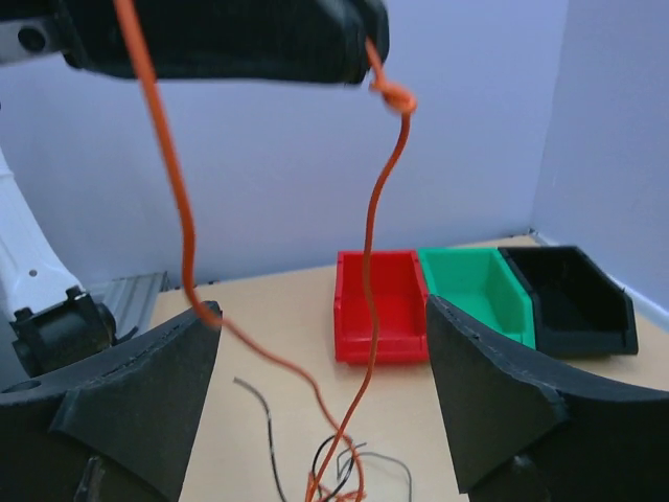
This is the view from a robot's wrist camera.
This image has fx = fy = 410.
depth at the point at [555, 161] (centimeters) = 77.5
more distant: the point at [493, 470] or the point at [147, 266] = point at [147, 266]
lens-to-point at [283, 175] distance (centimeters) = 71.2
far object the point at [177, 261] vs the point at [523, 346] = point at [177, 261]
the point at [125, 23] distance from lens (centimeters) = 10.6
